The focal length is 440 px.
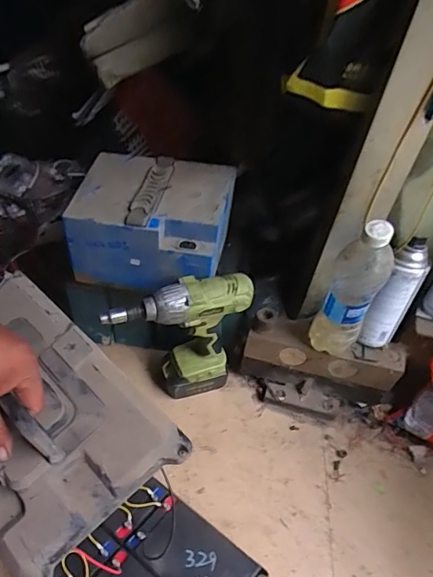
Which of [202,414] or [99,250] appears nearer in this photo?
[99,250]

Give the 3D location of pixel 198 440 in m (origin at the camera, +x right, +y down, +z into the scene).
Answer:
(-0.030, 0.265, 0.720)

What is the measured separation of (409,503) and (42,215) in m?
0.90

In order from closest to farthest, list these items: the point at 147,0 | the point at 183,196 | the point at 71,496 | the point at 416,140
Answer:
the point at 71,496 < the point at 416,140 < the point at 183,196 < the point at 147,0

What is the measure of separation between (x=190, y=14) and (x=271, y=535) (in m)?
0.81

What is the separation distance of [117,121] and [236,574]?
870mm

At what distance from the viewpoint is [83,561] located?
1.537ft

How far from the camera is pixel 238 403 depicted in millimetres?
789

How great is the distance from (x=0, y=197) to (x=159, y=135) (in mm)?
371

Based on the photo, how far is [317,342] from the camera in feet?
2.46

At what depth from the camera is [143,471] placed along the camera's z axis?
36.4 cm

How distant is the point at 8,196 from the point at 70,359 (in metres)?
0.67

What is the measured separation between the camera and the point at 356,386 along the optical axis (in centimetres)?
78.3

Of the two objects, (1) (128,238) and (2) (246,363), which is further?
(2) (246,363)

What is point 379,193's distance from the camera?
68.4 centimetres

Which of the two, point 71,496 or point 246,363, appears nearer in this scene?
point 71,496

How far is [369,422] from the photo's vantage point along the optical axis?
0.79 m

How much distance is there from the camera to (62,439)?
0.38 m

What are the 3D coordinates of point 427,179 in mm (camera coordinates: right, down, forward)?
(259, -120, 688)

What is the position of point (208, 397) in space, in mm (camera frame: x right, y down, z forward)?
(-17, 208, 794)

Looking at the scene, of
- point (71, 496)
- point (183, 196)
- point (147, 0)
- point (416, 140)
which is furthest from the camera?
point (147, 0)

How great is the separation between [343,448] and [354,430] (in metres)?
0.04

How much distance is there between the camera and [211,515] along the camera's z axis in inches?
24.96
